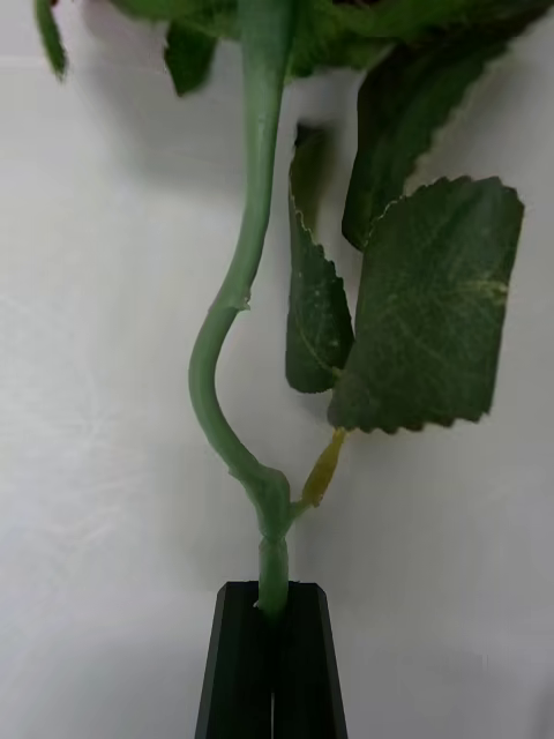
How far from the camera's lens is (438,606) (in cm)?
12.1

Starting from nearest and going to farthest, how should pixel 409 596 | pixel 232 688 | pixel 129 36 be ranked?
pixel 232 688, pixel 129 36, pixel 409 596

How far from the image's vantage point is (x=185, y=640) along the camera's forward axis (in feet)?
0.403

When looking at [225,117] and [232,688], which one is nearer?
[232,688]

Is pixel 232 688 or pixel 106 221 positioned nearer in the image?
pixel 232 688

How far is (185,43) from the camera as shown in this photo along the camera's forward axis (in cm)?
9.3

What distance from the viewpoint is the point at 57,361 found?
11.0 cm

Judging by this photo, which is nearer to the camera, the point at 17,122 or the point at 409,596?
the point at 17,122

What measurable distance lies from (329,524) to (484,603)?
48 millimetres

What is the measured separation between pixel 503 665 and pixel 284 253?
0.415 feet

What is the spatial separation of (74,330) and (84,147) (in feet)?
0.137

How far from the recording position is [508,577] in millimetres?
119

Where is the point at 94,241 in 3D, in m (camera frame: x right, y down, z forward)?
(-0.042, -0.030, 0.105)

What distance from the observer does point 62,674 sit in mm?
125

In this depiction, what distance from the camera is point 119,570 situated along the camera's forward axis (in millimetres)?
119

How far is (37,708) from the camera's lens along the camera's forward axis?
0.127m

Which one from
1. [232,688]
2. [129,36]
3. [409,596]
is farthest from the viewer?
[409,596]

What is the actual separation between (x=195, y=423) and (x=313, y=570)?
1.98 inches

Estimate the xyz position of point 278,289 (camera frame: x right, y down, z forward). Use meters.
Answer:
(0.001, -0.019, 0.107)

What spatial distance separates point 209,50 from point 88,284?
0.190 feet

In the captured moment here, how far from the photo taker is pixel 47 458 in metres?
0.114

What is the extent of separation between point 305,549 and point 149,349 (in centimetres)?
6.5

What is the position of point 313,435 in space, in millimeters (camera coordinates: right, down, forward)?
(10, 17, 113)
